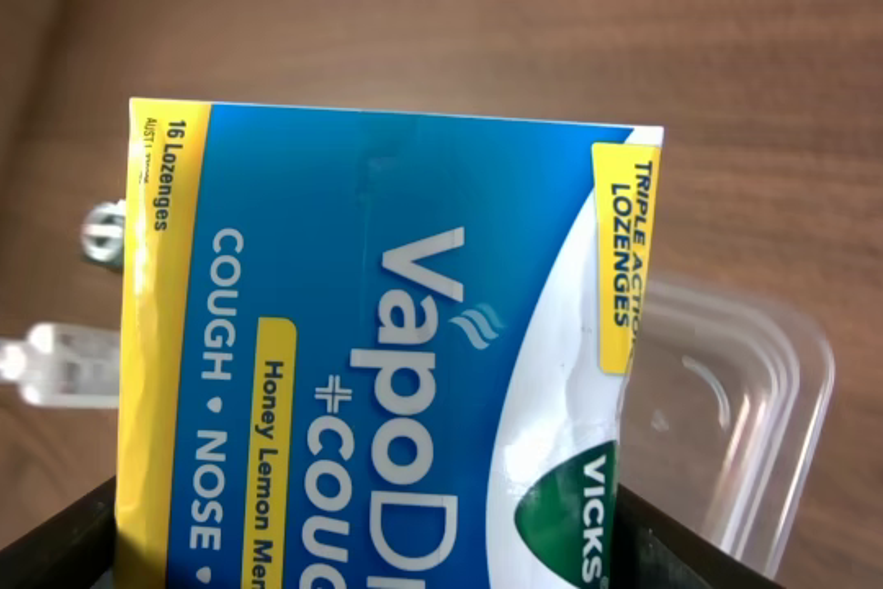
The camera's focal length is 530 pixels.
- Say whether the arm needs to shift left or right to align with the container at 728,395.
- Right.
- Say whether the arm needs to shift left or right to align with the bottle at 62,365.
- Left.
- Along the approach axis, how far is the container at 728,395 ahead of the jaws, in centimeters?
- Approximately 11.7 centimeters.
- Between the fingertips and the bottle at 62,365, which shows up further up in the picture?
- The bottle at 62,365.
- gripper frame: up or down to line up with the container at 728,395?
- Down.
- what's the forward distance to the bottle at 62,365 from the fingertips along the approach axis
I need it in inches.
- Approximately 10.1 inches.
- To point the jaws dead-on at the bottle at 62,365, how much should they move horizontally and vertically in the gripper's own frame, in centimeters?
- 23.3 centimeters to the left and 13.9 centimeters down.
